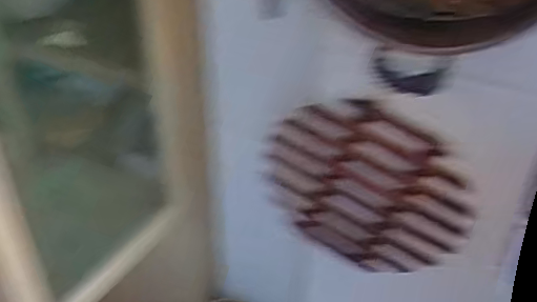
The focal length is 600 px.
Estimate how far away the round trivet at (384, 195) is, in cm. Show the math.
Endpoints: (270, 185), (471, 185)
Real span ≈ 30.8 cm
Span in the image = 471 − 270 = 201 px
Distance = focal length × real span ÷ span in the image = 600 × 30.8 ÷ 201 = 91.9 cm
